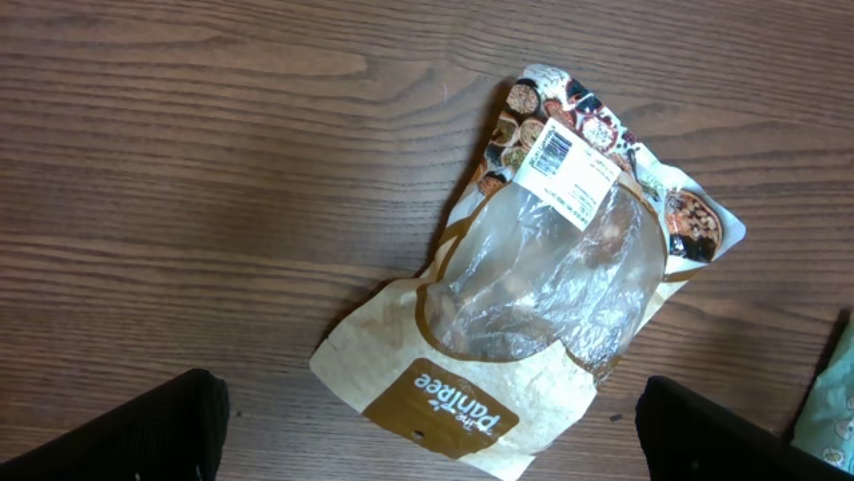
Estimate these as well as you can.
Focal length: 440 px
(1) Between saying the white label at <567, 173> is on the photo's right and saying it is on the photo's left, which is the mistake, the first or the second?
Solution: The second
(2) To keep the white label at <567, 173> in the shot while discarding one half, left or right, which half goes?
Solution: Left
